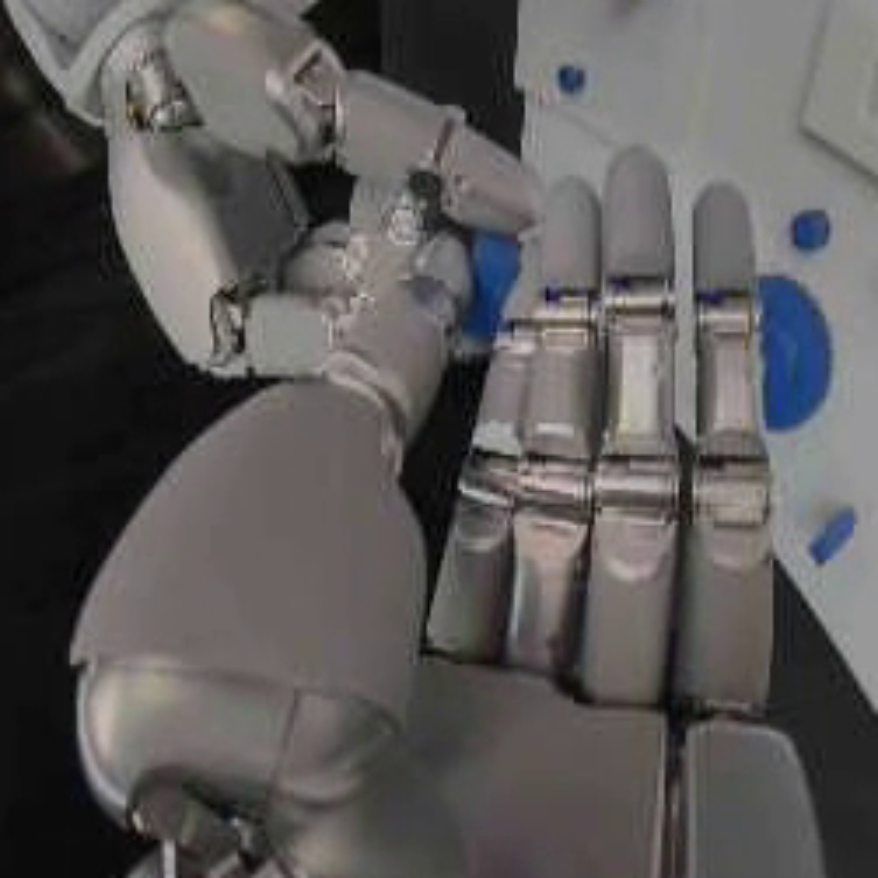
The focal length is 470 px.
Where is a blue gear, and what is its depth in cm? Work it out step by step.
Location: (788, 351)
Edge pixels: (795, 281), (795, 428)
Apparent span = 428 − 281 = 147 px
Physical span ≈ 5.4 cm
Distance = focal length × physical span / apparent span = 470 × 5.4 / 147 = 17.3 cm
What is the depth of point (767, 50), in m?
0.153
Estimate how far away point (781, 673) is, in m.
0.215
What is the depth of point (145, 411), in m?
0.866
